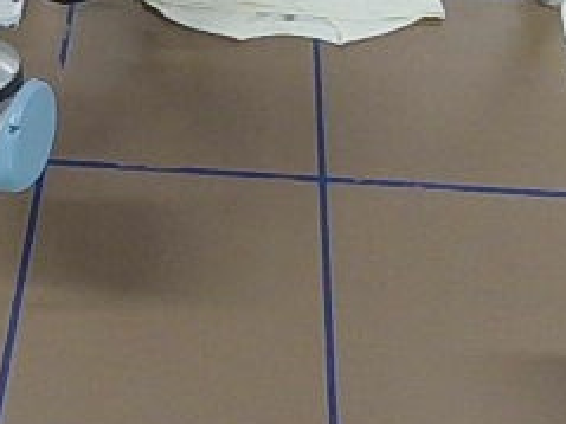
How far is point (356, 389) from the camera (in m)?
1.058
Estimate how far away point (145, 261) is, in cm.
115.9
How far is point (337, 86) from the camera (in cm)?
134.4
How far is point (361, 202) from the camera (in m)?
1.220
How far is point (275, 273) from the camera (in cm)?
115.1
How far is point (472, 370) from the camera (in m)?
1.077
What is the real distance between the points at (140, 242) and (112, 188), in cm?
9.7
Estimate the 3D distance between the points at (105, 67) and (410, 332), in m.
0.604
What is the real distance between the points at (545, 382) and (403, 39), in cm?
58.8
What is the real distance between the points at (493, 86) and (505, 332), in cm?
42.3
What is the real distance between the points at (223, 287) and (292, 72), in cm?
39.8
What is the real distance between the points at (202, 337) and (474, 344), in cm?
34.0
